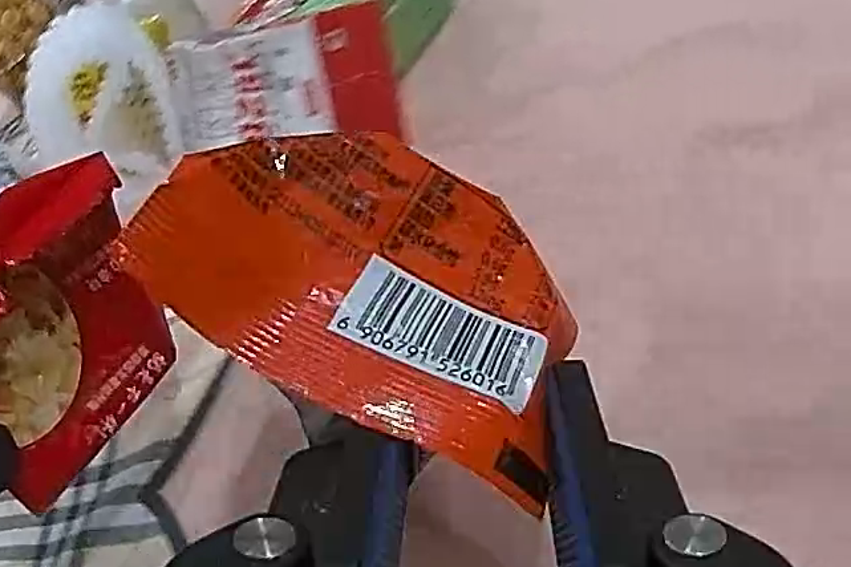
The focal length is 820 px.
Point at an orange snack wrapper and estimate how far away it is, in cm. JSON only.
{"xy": [380, 287], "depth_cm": 11.4}
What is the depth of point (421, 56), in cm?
29.3
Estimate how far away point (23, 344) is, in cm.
16.8
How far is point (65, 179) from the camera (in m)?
0.172
